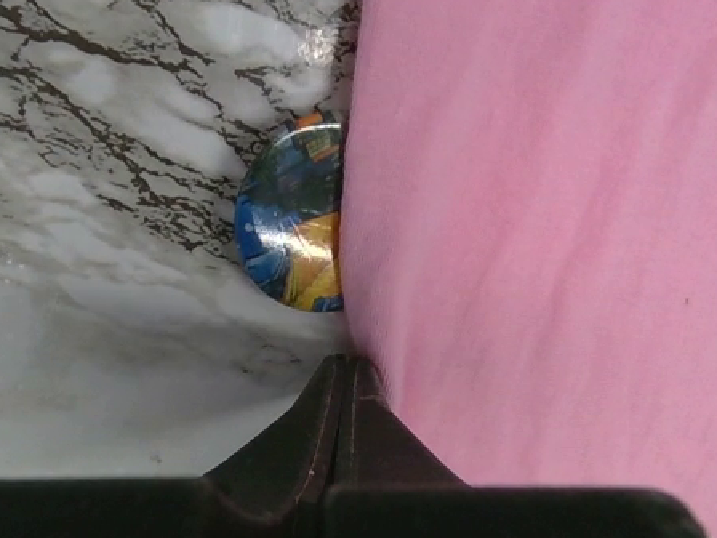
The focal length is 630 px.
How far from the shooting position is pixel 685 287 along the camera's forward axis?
182 mm

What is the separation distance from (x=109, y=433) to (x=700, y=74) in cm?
16.7

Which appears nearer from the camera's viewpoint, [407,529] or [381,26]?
[407,529]

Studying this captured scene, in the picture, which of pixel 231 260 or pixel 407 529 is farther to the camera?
pixel 231 260

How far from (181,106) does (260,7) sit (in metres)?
0.024

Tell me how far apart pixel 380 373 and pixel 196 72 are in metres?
0.079

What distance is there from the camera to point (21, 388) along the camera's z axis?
0.420 ft

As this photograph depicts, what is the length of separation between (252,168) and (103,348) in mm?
49

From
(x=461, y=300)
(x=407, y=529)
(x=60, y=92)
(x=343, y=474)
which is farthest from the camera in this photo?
(x=461, y=300)

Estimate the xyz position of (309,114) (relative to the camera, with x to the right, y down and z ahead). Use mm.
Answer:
(-10, -31, 130)

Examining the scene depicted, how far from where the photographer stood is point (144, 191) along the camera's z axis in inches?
4.88

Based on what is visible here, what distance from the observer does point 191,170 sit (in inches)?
4.94

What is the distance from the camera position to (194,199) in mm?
128

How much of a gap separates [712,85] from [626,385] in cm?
8.8

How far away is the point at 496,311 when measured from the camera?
16.1cm

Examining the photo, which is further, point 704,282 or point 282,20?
point 704,282

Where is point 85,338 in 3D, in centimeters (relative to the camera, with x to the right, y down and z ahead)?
(-5.6, 1.4, 12.9)

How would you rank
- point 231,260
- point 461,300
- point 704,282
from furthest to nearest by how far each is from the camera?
point 704,282 → point 461,300 → point 231,260

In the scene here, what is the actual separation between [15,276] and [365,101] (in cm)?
7.7

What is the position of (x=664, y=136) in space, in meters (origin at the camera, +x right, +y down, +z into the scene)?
(0.079, -0.034, 0.161)

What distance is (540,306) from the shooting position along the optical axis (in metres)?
0.165

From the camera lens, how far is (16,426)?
0.130m

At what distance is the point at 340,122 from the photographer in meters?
0.131
